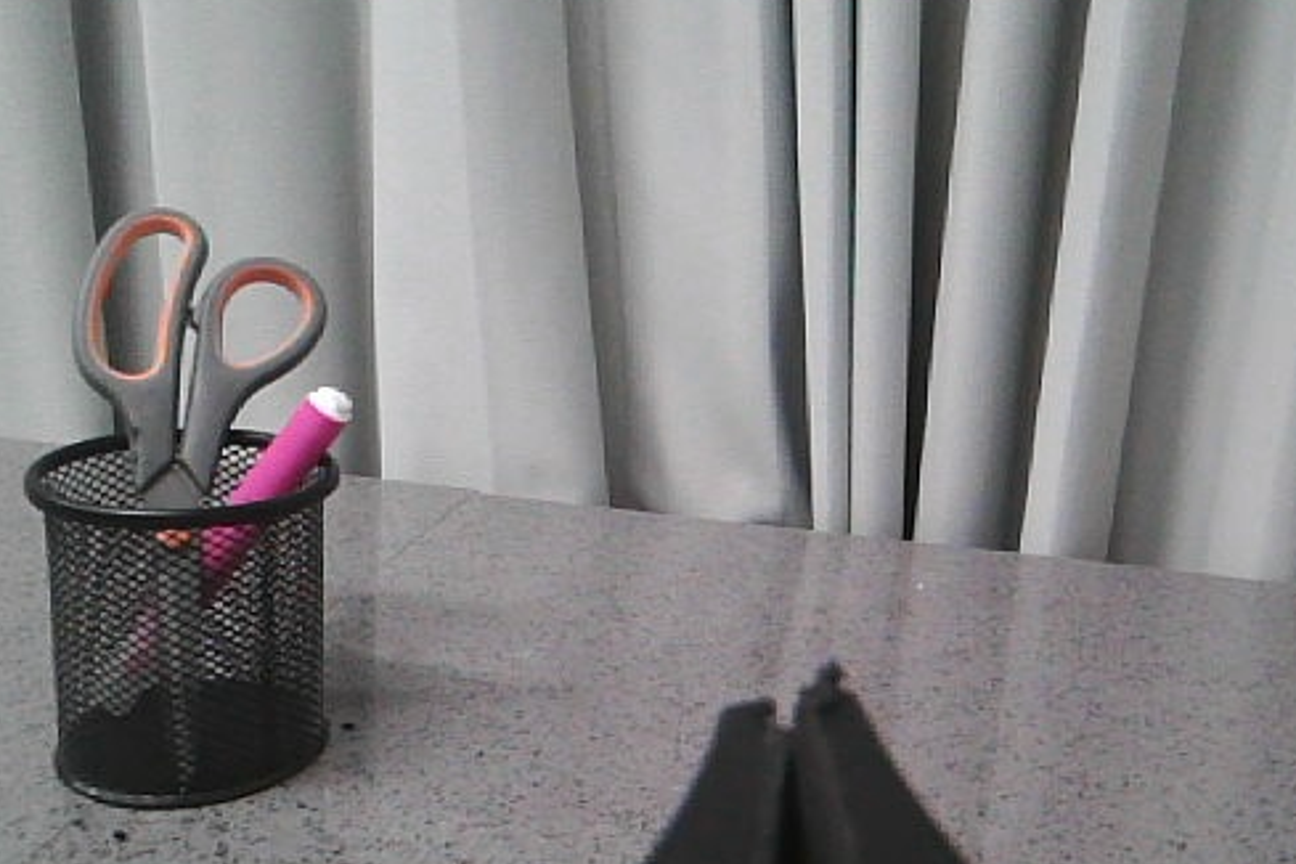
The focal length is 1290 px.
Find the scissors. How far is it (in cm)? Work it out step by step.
Location: (176, 457)
Edge pixels: (83, 287), (243, 401)
Size in the image = √((243 - 83)² + (401 - 287)²) = 196 px
Actual size ≈ 6.5 cm
Depth = focal length · actual size / size in the image = 1290 · 6.5 / 196 = 42.8 cm
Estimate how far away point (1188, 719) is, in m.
0.509
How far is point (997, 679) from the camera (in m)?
0.532
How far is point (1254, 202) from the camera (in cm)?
65.8
